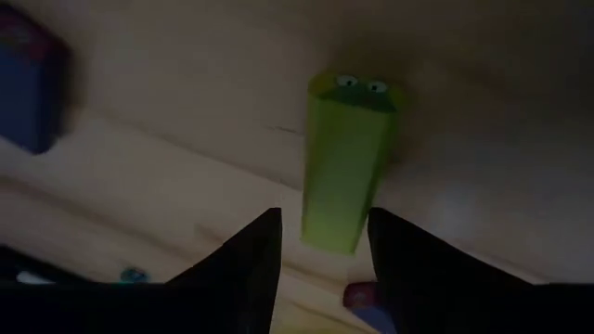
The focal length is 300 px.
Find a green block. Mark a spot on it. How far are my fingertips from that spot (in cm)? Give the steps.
Where the fingertips would meet: at (326, 222), depth: about 11.0 cm
Green block: at (354, 103), depth: about 7.8 cm
Ahead = object depth - fingertip depth = 7.8 - 11.0 = -3.2 cm
Right of the fingertips: about 0.4 cm
Down from the fingertips: about -3.6 cm
Total distance = sqrt(ahead^2 + right^2 + down^2) = sqrt((-3.2)^2 + 0.4^2 + (-3.6)^2) = 4.8 cm
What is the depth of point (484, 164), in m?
0.090
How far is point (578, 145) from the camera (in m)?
0.077
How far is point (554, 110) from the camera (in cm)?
7.3
